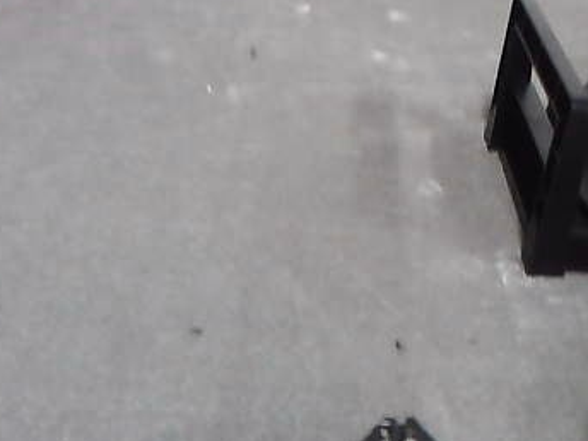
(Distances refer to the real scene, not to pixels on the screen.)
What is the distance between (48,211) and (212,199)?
6.7 cm

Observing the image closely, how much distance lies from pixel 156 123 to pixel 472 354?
0.696ft

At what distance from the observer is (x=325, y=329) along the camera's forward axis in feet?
0.949

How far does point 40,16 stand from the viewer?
0.515m

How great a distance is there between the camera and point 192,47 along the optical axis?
19.31 inches

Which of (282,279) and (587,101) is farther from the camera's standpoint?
(282,279)

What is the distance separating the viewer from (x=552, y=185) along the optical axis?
30.0cm

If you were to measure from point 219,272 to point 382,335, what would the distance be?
0.072 m

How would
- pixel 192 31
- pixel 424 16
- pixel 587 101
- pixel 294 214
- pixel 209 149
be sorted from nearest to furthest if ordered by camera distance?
pixel 587 101 → pixel 294 214 → pixel 209 149 → pixel 192 31 → pixel 424 16

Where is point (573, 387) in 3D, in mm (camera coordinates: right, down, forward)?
(100, 60, 265)

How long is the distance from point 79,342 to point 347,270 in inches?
4.14

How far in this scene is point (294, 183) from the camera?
37.0cm

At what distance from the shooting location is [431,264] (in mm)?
323

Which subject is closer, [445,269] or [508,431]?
[508,431]

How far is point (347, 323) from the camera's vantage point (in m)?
0.292

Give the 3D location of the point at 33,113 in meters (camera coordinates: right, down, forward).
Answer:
(-0.128, -0.052, 0.414)

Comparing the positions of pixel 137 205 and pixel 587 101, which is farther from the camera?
pixel 137 205

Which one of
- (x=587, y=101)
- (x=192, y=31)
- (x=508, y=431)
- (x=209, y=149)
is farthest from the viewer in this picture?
(x=192, y=31)

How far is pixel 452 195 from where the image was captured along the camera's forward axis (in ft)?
1.201

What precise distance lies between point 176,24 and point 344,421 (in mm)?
336

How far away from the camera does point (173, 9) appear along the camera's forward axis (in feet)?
1.757

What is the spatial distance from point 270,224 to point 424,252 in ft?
0.224

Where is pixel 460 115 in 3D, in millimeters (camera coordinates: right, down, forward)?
(93, -59, 434)
